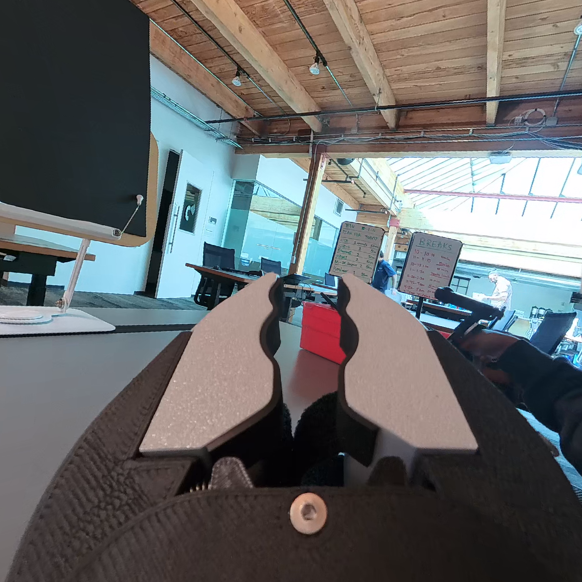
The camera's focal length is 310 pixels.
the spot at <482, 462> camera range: 5.6 centimeters
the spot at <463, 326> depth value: 58.4 centimeters
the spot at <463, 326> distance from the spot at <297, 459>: 60.2 centimeters
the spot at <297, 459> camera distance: 8.8 centimeters
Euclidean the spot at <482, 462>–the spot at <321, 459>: 4.2 centimeters
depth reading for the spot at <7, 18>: 46.1 centimeters
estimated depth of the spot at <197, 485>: 6.2 centimeters
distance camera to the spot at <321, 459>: 8.4 centimeters
